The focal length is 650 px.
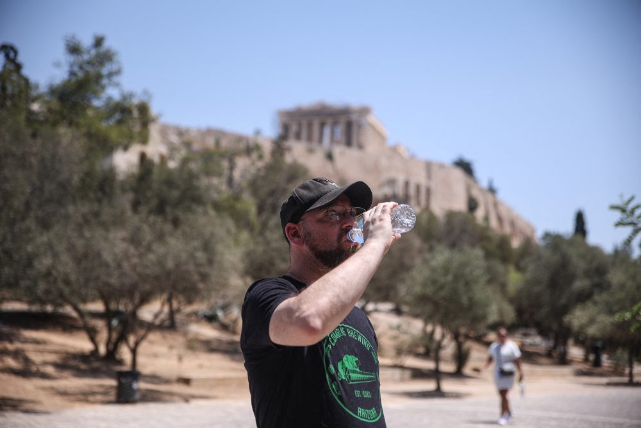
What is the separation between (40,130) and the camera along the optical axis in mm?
27219

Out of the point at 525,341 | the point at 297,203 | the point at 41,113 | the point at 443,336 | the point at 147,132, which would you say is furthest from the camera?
the point at 525,341

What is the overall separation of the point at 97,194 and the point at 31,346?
1071cm

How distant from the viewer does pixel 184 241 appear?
18906 mm

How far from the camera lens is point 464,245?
29344 mm

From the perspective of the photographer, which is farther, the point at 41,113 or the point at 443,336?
the point at 41,113

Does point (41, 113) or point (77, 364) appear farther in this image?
point (41, 113)

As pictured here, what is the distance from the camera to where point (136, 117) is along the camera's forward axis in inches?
1465

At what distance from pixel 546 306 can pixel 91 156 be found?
1104 inches

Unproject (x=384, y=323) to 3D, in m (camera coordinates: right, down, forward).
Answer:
(3.81, 6.52, 38.97)

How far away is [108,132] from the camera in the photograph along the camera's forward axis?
110 ft

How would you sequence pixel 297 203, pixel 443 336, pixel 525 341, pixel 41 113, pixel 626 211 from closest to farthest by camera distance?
1. pixel 297 203
2. pixel 626 211
3. pixel 443 336
4. pixel 41 113
5. pixel 525 341

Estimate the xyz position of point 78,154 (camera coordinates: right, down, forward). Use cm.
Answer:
(-961, -234, 2588)

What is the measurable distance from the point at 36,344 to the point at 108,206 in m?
6.72

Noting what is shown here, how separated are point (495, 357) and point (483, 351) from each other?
2911cm

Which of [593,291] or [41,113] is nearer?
[41,113]

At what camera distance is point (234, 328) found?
32.6 metres

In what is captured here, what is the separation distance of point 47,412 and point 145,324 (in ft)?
43.6

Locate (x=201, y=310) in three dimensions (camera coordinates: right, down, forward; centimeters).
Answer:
(-611, 497, 3350)

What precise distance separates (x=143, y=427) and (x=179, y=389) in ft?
23.8

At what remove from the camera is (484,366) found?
1410 centimetres

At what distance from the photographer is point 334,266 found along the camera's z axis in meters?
2.32

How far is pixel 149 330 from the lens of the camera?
1792 cm
